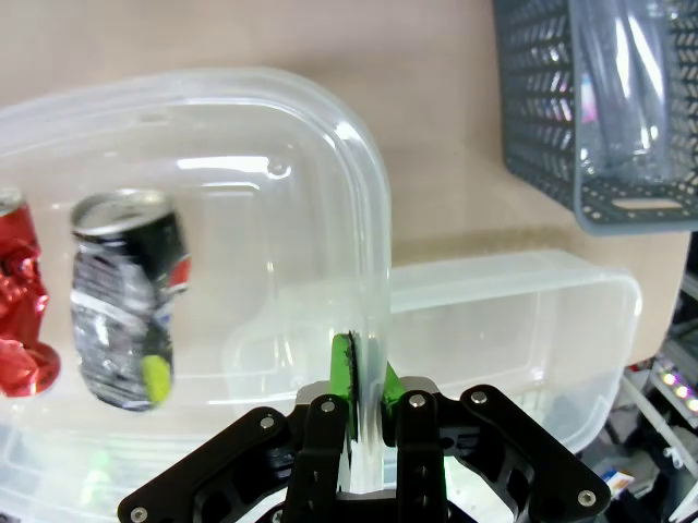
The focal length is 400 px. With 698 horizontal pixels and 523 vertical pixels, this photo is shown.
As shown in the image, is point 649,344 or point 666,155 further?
point 649,344

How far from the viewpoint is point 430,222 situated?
12.97 inches

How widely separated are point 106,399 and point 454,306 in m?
0.30

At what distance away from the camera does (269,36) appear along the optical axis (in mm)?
261

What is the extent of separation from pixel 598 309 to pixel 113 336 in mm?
366

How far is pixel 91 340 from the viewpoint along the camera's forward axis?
15.3 centimetres

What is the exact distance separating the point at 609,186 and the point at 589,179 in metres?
0.03

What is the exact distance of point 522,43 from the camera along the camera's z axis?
23.1 cm

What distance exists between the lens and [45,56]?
24.0 cm

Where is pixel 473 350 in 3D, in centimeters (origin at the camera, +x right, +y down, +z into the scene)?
(12.7, 8.2, 38.5)

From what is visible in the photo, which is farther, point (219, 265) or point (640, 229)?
point (219, 265)

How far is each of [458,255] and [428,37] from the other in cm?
18.8

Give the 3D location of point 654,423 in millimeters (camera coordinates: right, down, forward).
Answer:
(1319, 663, 1253)

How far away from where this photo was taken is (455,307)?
0.36m

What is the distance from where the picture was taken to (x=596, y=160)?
30.9 cm

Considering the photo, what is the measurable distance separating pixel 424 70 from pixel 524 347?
29.2 cm

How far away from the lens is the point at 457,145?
0.998 ft

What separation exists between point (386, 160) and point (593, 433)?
330 mm

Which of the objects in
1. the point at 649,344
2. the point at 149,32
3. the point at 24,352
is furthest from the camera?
the point at 649,344

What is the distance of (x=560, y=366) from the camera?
0.39m

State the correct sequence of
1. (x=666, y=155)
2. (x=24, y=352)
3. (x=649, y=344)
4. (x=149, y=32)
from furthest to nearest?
(x=649, y=344), (x=666, y=155), (x=149, y=32), (x=24, y=352)

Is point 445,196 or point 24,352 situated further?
point 445,196

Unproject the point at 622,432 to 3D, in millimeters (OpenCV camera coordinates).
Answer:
(1563, 929, 1755)
